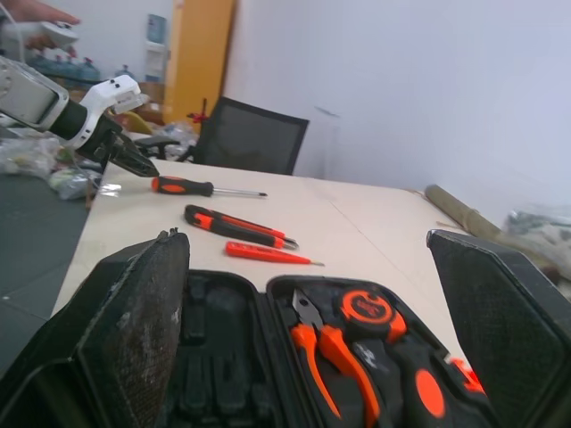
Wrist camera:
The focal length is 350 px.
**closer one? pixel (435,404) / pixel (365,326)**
pixel (435,404)

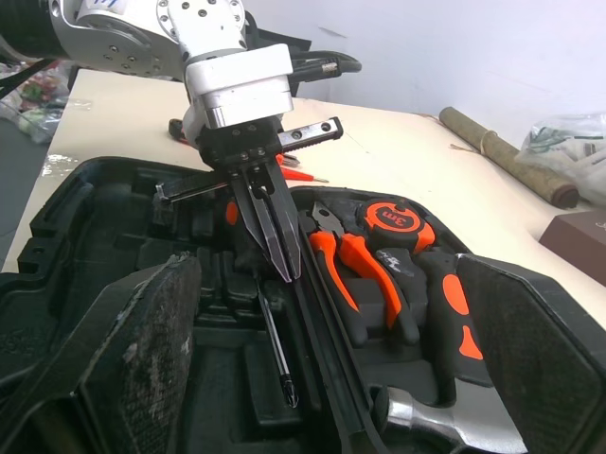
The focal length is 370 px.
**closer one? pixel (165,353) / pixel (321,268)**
pixel (165,353)

